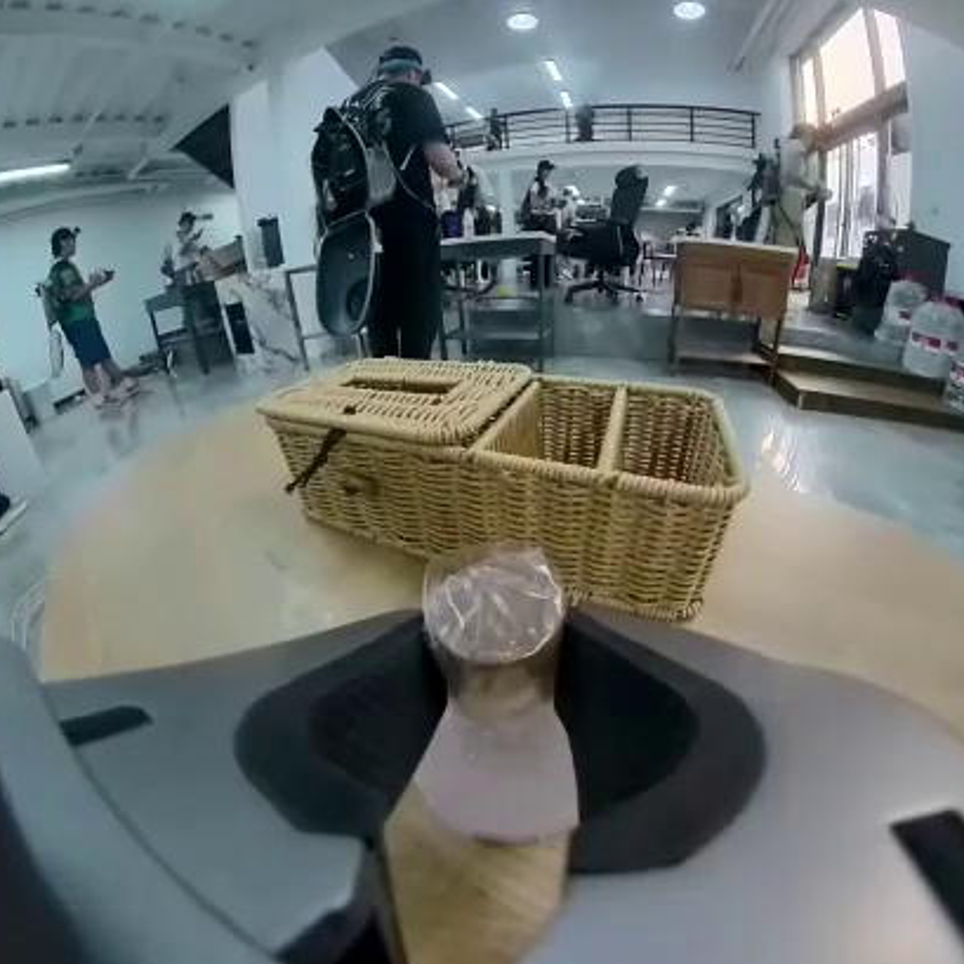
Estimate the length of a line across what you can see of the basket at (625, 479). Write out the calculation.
Physical span ≈ 12.9 cm
Edges: (469, 456), (729, 516)
Span in pixels = √((729 − 469)² + (516 − 456)²) = 267 px
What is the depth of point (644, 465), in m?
0.278
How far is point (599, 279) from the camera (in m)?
2.905
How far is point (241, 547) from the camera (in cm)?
25.0
